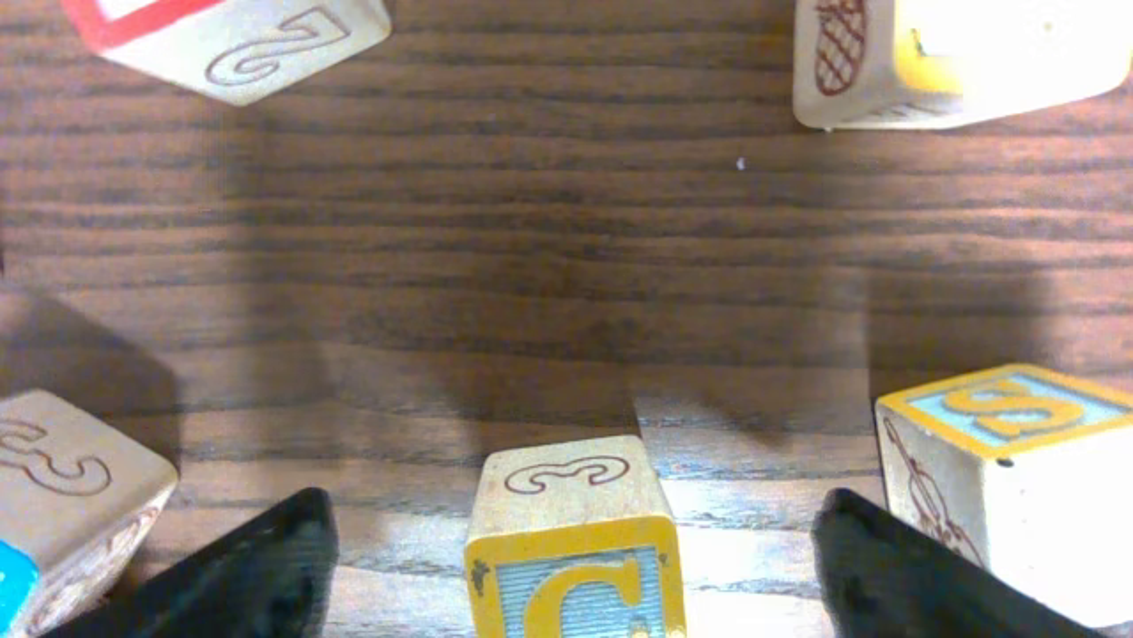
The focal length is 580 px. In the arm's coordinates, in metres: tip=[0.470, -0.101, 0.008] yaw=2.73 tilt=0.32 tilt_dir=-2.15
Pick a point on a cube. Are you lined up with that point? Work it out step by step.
Cube: pixel (572, 559)
Spot straight below the gripper: (565, 523)
Offset right in the picture ≈ -0.001 m
Offset up in the picture ≈ 0.004 m
Picture right, in the arm's axes = (cos(yaw), sin(yaw)) = (cos(2.73), sin(2.73)) = (-0.916, 0.400)
Picture up, in the arm's axes = (-sin(yaw), cos(yaw)) = (-0.400, -0.916)
Move = offset right · picture right + offset up · picture up = -0.001 · (-0.916, 0.400) + 0.004 · (-0.400, -0.916) = (-0.001, -0.004) m
Goal = tip + move = (0.470, -0.101) + (-0.001, -0.004) = (0.469, -0.105) m
Distance to move = √((-0.001)² + (-0.004)²) = 0.004 m
Lined up (within 0.02 m)? 0.004 < 0.02, so yes
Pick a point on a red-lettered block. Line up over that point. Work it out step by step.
Red-lettered block: pixel (234, 50)
Spot straight below the gripper: (565, 523)
Offset right in the picture ≈ -0.046 m
Offset up in the picture ≈ 0.071 m
Picture right, in the arm's axes = (cos(yaw), sin(yaw)) = (cos(2.73), sin(2.73)) = (-0.916, 0.400)
Picture up, in the arm's axes = (-sin(yaw), cos(yaw)) = (-0.400, -0.916)
Move = offset right · picture right + offset up · picture up = -0.046 · (-0.916, 0.400) + 0.071 · (-0.400, -0.916) = (0.014, -0.083) m
Goal = tip + move = (0.470, -0.101) + (0.014, -0.083) = (0.484, -0.184) m
Distance to move = √(0.014² + (-0.083)²) = 0.084 m
Lined up to begin with (within 0.02 m)? 0.084 ≥ 0.02, so no
